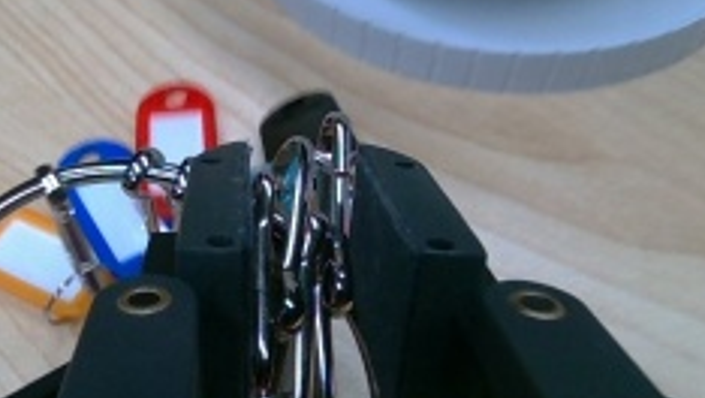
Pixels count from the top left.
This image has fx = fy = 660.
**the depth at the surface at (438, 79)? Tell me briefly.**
About 7.4 inches.

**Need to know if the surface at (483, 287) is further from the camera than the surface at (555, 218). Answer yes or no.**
No.

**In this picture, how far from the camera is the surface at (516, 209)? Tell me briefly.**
6.6 inches.

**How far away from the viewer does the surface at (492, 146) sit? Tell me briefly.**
Estimated at 7.0 inches.

